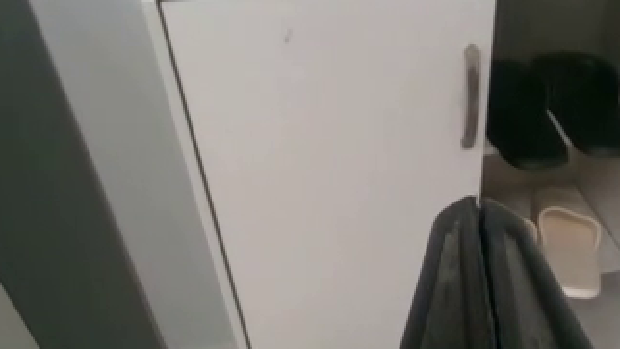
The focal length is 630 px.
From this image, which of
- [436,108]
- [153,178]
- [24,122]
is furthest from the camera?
[153,178]

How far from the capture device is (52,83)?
756 mm

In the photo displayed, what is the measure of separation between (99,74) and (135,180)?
141 mm

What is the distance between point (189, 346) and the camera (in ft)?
3.391

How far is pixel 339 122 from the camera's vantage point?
51.2cm

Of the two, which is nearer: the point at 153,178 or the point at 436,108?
the point at 436,108

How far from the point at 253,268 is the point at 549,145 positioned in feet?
1.011

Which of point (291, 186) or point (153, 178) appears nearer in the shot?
point (291, 186)

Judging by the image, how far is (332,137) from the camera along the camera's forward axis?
0.520 metres

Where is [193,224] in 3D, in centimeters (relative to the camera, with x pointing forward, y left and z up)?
(89.4, 15.2, -6.9)

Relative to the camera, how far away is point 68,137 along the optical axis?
2.533ft

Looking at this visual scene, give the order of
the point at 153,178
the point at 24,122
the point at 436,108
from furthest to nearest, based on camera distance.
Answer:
the point at 153,178 → the point at 24,122 → the point at 436,108

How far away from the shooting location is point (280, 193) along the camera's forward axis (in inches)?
21.56

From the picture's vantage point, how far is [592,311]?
0.827 meters

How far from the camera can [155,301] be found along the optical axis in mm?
972

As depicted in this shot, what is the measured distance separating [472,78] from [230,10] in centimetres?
18.3

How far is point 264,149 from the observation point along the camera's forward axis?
522mm

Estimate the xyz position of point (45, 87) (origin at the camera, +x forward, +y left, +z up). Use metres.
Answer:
(0.737, 0.269, 0.087)

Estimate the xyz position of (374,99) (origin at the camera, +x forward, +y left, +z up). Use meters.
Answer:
(0.503, -0.051, 0.058)

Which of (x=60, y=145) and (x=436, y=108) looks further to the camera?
(x=60, y=145)

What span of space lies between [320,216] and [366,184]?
51 mm

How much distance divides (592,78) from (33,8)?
23.42 inches

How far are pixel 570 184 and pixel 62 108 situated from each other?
2.138ft
